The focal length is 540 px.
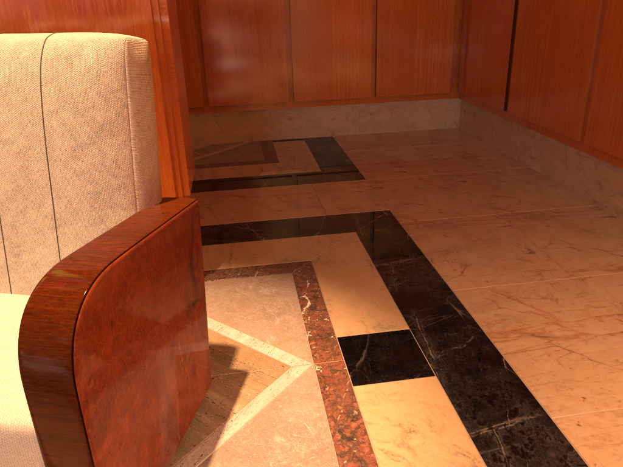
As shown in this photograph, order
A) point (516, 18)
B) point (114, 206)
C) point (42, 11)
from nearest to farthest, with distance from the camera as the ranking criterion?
1. point (114, 206)
2. point (42, 11)
3. point (516, 18)

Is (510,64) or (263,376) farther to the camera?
(510,64)

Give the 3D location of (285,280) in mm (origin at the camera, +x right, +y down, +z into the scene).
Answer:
(-103, 267, 2098)

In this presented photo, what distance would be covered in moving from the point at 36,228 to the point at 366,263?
1298 mm

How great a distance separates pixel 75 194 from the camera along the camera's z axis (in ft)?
4.02

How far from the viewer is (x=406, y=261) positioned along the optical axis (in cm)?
221

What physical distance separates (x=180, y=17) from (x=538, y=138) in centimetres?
247

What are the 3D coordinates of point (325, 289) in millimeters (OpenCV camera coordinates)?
(54, 290, 2028)

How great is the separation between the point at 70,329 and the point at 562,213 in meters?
2.41

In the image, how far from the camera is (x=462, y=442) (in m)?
1.32

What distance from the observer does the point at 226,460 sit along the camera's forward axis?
129 centimetres

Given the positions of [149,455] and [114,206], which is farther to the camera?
[114,206]

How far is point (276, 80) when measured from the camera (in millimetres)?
3950

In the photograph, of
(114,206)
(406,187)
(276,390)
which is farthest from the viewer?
(406,187)

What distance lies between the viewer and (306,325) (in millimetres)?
1808

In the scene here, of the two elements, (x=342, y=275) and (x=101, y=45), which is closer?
(x=101, y=45)

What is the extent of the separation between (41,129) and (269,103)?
2.92 m

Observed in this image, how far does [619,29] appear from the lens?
7.87 ft

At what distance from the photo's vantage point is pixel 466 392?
1483mm

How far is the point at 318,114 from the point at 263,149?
1.81 ft

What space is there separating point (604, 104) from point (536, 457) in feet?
6.15

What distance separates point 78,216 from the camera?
4.07 ft

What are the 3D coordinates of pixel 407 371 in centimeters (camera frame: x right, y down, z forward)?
(28, 47, 157)
